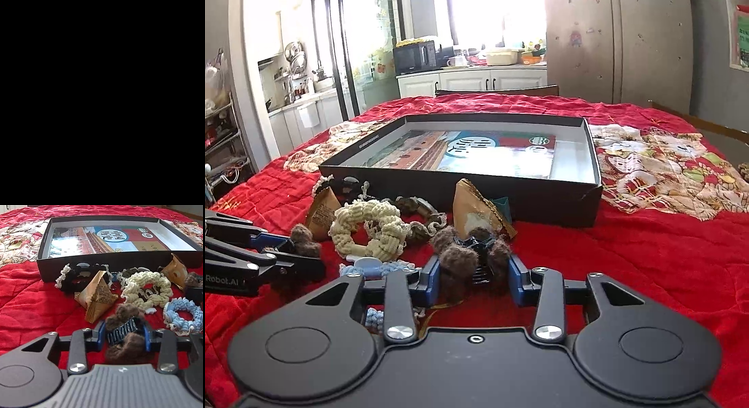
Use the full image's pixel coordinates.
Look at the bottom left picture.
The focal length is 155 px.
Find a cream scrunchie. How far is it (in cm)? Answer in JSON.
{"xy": [145, 291], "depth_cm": 21.0}
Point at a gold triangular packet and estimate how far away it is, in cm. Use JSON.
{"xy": [97, 296], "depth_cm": 17.1}
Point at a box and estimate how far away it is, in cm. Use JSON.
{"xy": [121, 261], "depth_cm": 23.9}
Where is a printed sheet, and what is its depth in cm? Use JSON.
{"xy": [108, 240], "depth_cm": 33.8}
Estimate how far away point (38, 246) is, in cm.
30.3
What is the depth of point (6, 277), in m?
0.21
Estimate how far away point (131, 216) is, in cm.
41.5
